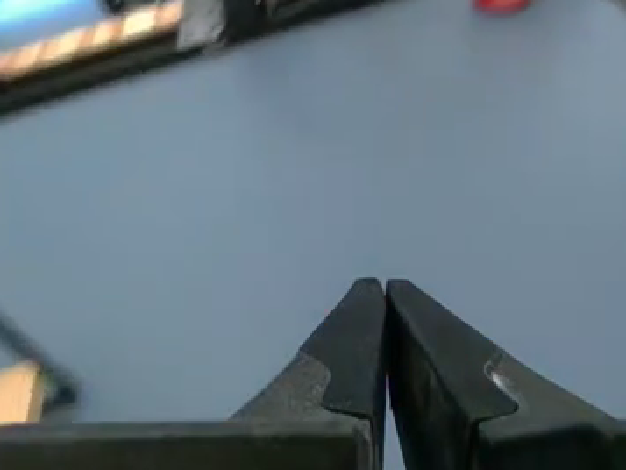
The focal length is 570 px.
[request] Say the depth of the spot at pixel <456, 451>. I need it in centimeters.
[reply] About 6.5 cm.
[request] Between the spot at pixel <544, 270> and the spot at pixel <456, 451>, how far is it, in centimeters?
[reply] About 33.7 cm.
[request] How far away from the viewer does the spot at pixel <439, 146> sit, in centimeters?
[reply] About 46.8 cm.
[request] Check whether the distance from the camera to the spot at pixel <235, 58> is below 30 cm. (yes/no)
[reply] No.
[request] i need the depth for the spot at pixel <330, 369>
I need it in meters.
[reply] About 0.071 m.
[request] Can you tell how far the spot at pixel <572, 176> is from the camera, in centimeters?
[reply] About 41.5 cm.
